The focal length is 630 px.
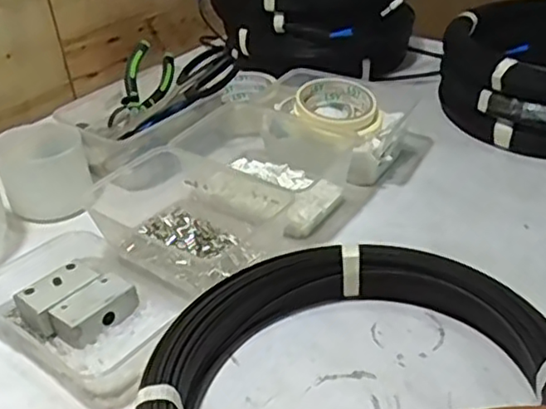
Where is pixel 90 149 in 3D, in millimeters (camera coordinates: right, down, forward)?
(-196, -58, 711)

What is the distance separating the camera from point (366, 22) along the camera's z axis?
899mm

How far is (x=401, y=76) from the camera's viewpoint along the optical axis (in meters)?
0.924

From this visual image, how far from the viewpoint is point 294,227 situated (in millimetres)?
626

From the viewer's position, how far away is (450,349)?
48.9 cm

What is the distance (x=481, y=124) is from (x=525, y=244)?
0.201 m

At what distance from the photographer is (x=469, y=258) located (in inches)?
23.35

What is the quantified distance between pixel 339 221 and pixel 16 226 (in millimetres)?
330

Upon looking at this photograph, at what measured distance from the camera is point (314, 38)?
847mm

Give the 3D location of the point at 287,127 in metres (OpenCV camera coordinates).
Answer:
(0.017, -0.086, 0.714)

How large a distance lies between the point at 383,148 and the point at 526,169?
0.570ft

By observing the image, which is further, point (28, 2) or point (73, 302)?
point (28, 2)

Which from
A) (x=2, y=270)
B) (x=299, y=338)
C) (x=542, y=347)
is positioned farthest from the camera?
(x=2, y=270)

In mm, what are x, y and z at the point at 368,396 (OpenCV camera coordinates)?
(71, 144, 462)

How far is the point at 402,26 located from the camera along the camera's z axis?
0.930 metres

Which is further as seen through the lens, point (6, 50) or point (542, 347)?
point (6, 50)

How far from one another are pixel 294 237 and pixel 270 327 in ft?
0.401

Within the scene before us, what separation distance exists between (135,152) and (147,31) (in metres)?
0.464

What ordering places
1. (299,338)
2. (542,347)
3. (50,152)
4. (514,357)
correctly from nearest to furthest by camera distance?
(542,347)
(514,357)
(299,338)
(50,152)

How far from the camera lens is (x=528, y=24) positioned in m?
0.891

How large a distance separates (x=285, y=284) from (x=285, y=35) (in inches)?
17.49

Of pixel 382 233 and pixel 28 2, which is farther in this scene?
pixel 28 2

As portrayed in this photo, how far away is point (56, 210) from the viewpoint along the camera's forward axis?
2.283ft
